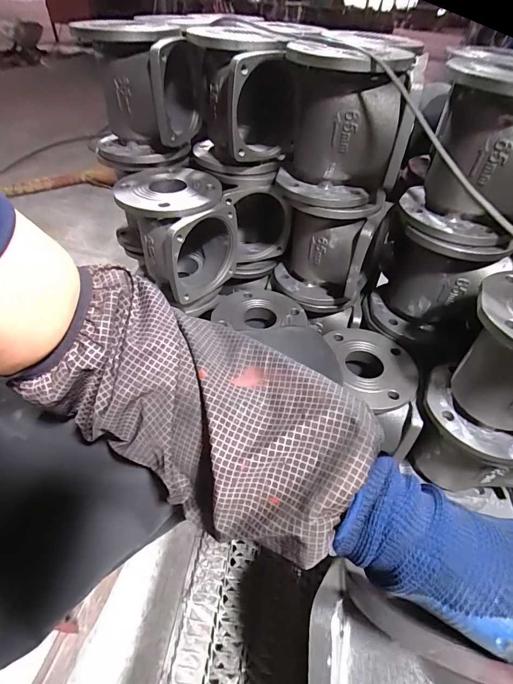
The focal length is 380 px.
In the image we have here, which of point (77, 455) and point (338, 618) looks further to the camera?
point (77, 455)

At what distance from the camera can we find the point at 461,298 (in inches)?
24.08

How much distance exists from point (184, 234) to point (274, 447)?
46.1cm

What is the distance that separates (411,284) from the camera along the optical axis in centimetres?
64.0

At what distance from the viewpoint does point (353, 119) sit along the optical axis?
52.2 cm

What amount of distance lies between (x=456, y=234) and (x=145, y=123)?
1.785 ft

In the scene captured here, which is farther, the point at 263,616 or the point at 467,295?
the point at 467,295

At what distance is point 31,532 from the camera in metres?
0.276

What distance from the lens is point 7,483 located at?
27.3cm

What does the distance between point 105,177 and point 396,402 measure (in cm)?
143.3

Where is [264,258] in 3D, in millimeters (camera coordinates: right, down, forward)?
(17, -177, 806)

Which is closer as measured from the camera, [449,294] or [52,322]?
[52,322]

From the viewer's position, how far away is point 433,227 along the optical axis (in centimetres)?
54.7

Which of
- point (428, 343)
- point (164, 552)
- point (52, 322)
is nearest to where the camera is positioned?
point (52, 322)

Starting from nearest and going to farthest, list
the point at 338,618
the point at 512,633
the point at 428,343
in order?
the point at 512,633, the point at 338,618, the point at 428,343

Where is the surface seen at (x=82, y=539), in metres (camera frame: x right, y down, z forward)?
(-0.128, 0.145, 0.277)

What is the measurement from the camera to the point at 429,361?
64.2 cm

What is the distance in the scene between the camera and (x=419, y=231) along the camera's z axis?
561mm

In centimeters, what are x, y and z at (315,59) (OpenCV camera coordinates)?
(7.2, -34.2, 45.8)

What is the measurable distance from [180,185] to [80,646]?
2.268 feet

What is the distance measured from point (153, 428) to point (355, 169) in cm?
53.6

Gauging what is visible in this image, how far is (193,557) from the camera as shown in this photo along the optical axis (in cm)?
41.7

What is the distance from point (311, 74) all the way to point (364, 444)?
0.523m
